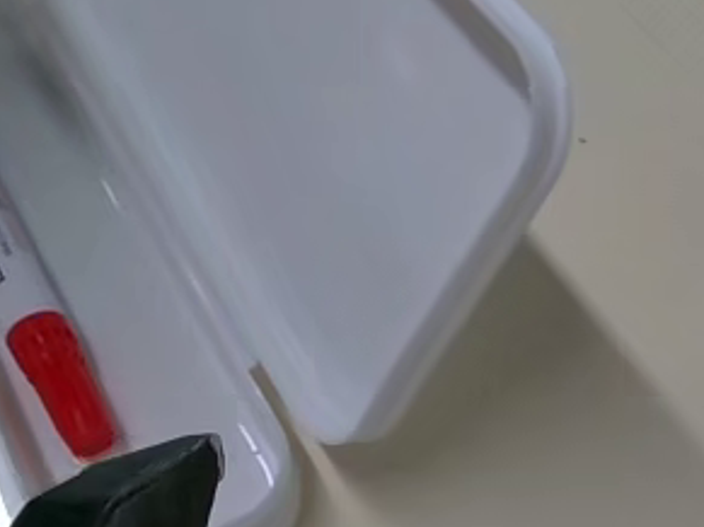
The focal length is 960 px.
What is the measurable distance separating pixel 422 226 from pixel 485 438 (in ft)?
0.20

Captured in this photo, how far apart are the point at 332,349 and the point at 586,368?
2.44 inches

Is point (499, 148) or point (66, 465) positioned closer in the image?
point (499, 148)

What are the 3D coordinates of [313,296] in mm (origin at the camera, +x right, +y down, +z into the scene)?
(-7, 7, 187)

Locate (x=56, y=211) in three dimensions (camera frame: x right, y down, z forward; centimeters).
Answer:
(-7.0, -1.2, 23.8)

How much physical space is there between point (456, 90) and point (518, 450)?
0.08 meters

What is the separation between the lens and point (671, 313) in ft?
0.71

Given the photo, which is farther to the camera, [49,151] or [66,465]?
[49,151]

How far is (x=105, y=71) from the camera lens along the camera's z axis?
0.830 ft

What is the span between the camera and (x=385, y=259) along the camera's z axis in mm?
170

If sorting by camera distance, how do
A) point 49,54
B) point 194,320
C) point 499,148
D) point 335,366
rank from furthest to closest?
point 49,54
point 194,320
point 335,366
point 499,148

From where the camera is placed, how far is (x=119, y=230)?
23.3 centimetres

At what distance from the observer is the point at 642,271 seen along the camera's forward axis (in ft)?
0.74

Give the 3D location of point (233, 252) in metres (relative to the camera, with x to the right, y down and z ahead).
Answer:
(-0.025, -0.002, 0.211)

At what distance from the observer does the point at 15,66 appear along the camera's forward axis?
269mm

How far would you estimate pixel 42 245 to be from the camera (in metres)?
0.23

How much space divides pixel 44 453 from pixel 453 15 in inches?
4.71

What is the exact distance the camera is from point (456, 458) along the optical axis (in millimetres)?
196

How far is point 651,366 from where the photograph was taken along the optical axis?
20.9cm

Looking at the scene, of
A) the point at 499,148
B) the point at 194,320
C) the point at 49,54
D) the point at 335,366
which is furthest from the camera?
the point at 49,54

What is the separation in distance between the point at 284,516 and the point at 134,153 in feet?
0.33

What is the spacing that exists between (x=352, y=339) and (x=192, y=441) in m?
0.08

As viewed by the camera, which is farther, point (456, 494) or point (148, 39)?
point (148, 39)
